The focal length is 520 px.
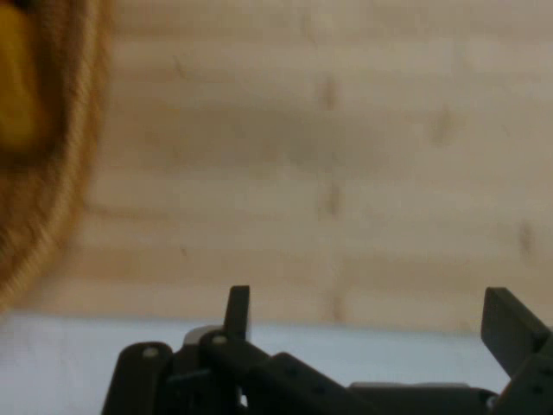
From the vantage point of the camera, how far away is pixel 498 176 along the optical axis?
0.350 meters

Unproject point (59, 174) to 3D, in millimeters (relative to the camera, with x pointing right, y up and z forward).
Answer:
(-146, 22, 353)

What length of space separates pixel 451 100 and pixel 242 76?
0.473 feet

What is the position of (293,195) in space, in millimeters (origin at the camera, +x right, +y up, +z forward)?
(11, 8, 358)

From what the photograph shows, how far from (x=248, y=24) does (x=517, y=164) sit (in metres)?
0.206

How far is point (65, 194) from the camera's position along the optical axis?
351 millimetres

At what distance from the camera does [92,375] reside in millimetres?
362

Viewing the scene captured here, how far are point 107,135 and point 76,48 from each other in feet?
0.199

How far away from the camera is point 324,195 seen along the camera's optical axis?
356mm

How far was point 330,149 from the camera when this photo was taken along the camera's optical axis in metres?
0.358

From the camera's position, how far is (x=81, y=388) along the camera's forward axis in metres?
0.362

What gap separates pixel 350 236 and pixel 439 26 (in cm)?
15.7

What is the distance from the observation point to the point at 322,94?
0.362 meters

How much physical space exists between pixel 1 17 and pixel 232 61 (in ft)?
0.477

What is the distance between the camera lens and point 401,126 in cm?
35.7

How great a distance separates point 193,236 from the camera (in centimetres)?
36.1

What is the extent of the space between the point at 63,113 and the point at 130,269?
11.5cm

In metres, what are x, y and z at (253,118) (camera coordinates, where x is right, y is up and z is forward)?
(-0.016, 0.061, 0.364)
